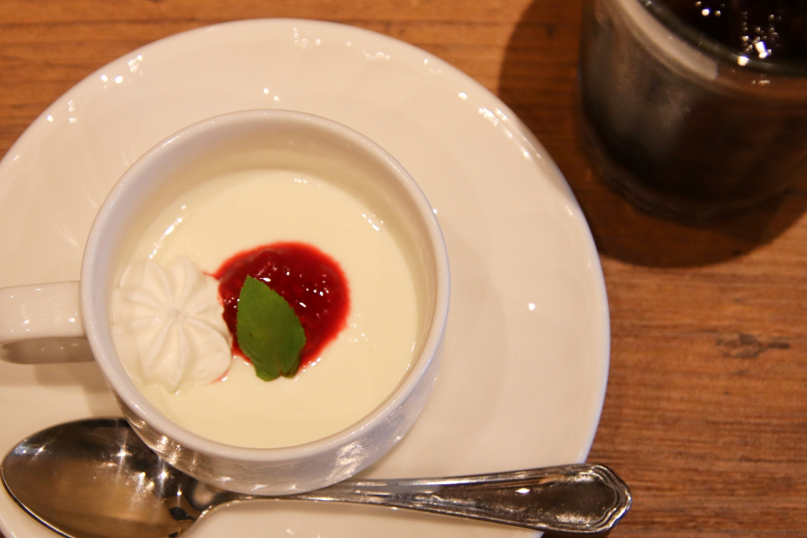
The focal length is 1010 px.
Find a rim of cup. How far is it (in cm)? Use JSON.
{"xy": [99, 300], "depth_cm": 21.0}
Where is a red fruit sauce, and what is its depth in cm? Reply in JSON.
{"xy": [294, 286], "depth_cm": 23.5}
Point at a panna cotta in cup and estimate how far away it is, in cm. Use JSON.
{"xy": [278, 310], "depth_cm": 22.6}
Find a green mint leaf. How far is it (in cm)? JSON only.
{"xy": [268, 331], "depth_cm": 22.4}
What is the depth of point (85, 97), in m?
0.251
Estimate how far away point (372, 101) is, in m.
0.258
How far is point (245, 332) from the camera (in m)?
0.226
